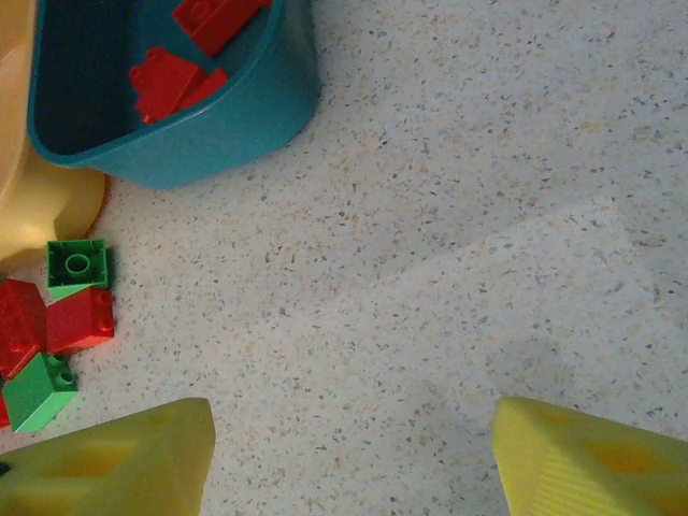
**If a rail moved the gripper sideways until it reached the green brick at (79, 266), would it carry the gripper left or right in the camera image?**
left

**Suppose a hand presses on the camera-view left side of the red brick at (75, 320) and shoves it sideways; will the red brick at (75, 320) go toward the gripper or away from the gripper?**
toward the gripper

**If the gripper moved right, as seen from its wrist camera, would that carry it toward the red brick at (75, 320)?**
no

